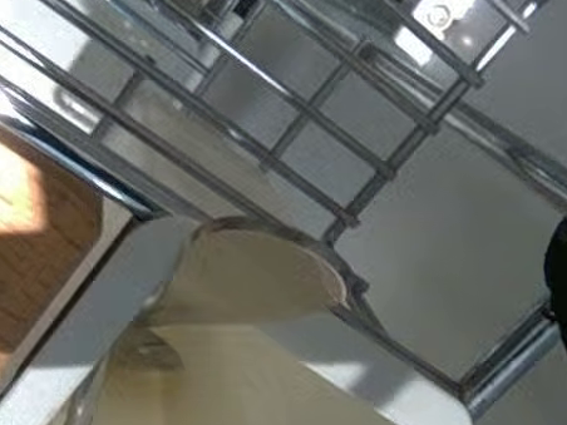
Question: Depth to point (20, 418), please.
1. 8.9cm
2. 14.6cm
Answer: 2

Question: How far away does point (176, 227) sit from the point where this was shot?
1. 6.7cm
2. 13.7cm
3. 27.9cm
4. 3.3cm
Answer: 2

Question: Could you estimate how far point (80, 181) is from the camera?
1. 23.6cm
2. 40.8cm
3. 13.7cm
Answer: 3

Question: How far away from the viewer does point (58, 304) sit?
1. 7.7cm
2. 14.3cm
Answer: 2

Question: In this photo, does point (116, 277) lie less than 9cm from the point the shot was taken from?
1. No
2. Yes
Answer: 1

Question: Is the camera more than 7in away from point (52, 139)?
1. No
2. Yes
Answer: 1

